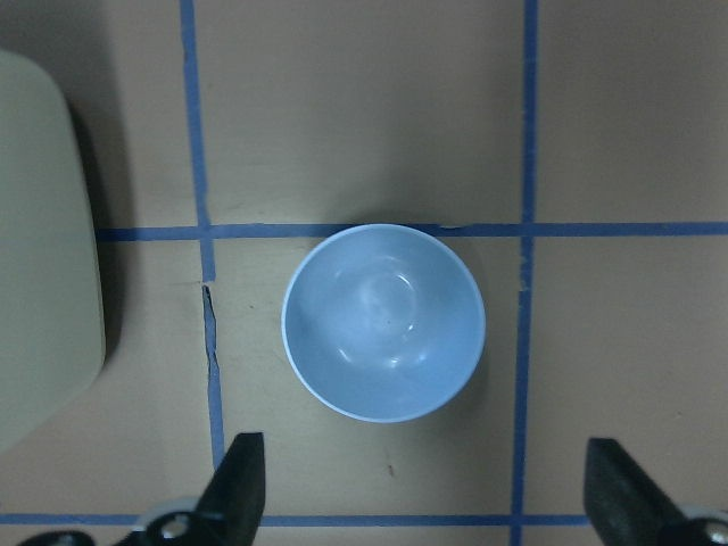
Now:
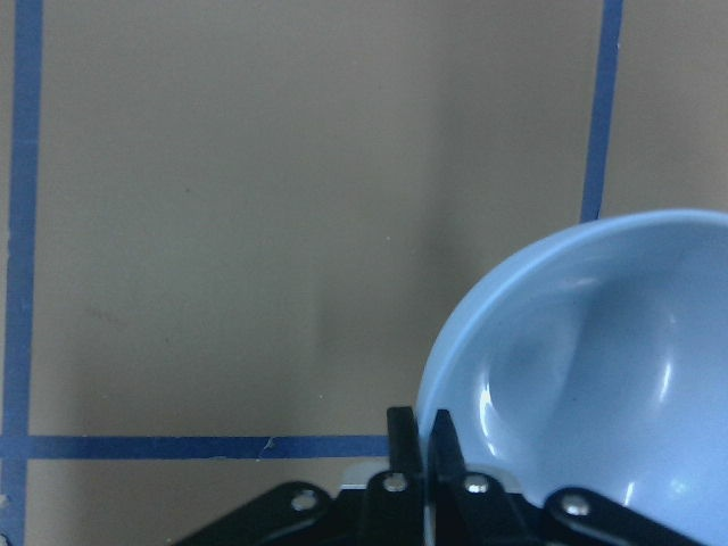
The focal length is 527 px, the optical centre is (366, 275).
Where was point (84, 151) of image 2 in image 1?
[565, 54]
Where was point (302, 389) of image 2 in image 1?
[684, 193]
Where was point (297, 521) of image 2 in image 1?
on the gripper
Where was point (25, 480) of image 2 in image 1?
[526, 249]
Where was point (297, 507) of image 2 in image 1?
on the gripper
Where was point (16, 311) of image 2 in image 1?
[525, 151]
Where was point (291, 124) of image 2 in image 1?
[684, 26]
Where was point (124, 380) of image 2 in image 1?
[582, 190]
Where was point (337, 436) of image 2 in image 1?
[704, 222]
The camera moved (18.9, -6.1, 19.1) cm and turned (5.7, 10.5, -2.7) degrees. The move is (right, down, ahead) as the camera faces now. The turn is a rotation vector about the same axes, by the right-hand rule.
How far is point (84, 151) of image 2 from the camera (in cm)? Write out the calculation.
Same point in image 1: (565, 54)
Lens distortion: small
Without the rotation = (565, 54) rotated by (-5.7, -10.5, 2.7) degrees = (464, 129)
Parallax in x = 464 - 84 = 380 px
Pixels from centre = 464 - 366 = 98 px
Depth = (focal length * move right - pixels from centre * move ahead) / parallax = (527 * 18.9 - 98 * 19.1) / 380 = (9960.3 - 1871.8) / 380 = 8088.5 / 380 = 21.3 cm
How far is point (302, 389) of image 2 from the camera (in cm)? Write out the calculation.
Same point in image 1: (684, 193)
Lens distortion: small
Without the rotation = (684, 193) rotated by (-5.7, -10.5, 2.7) degrees = (564, 262)
Parallax in x = 564 - 302 = 262 px
Pixels from centre = 564 - 366 = 198 px
Depth = (focal length * move right - pixels from centre * move ahead) / parallax = (527 * 18.9 - 198 * 19.1) / 262 = (9960.3 - 3781.8) / 262 = 6178.5 / 262 = 23.6 cm
